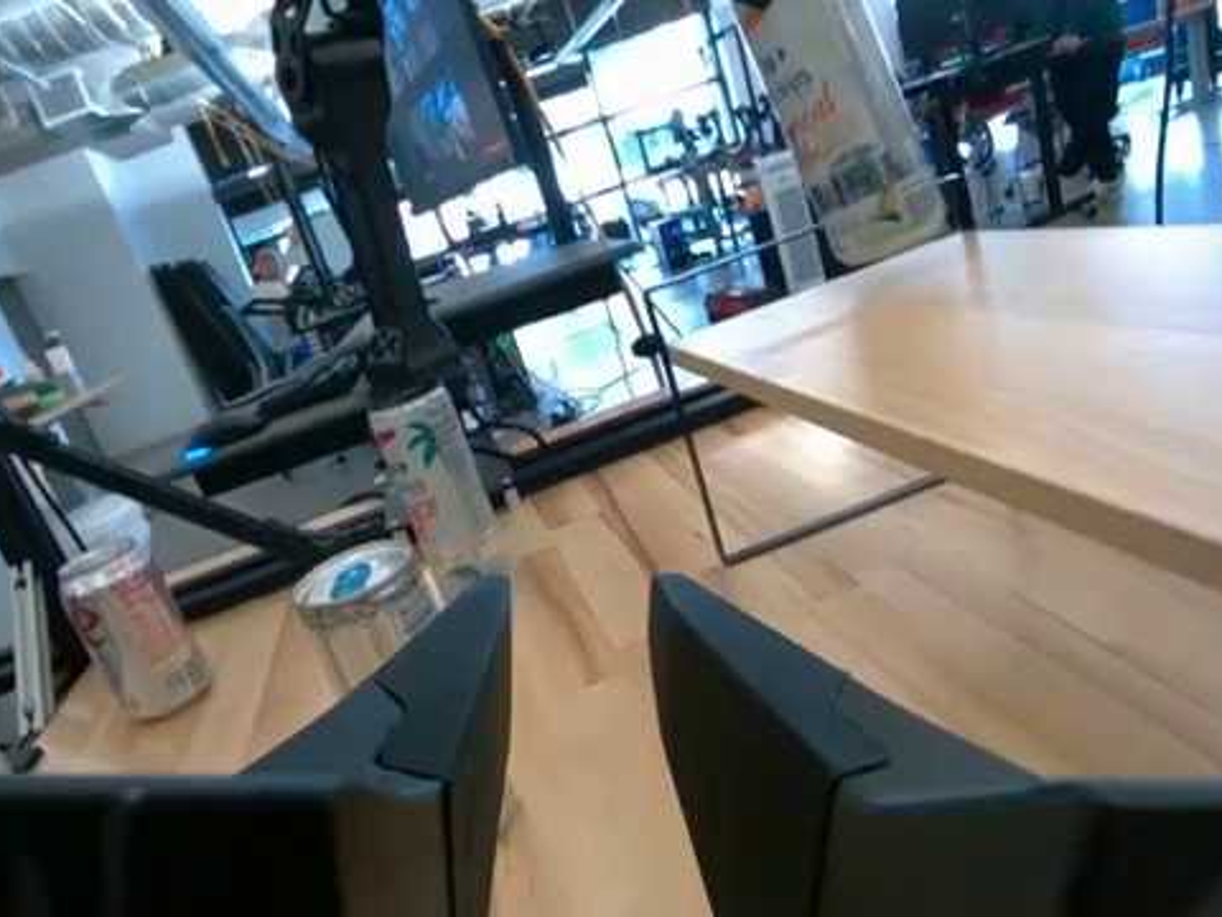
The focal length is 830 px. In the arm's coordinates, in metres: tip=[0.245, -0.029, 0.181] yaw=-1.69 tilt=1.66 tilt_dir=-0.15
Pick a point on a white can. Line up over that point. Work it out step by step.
White can: at (877, 202)
Spot straight below the gripper: below the image
Offset right in the image ≈ 0.188 m
Offset up in the image ≈ 0.338 m
Image right, in the arm's axes = (cos(yaw), sin(yaw)) = (cos(-1.69), sin(-1.69)) = (-0.119, -0.993)
Image up, in the arm's axes = (-sin(yaw), cos(yaw)) = (0.993, -0.119)
Move = offset right · image right + offset up · image up = 0.188 · (-0.119, -0.993) + 0.338 · (0.993, -0.119) = (0.313, -0.227) m
Target = tip + move = (0.245, -0.029) + (0.313, -0.227) = (0.558, -0.256) m
Distance to move = √(0.313² + (-0.227)²) = 0.387 m
Lined up already (within 0.02 m)? 0.387 ≥ 0.02, so no
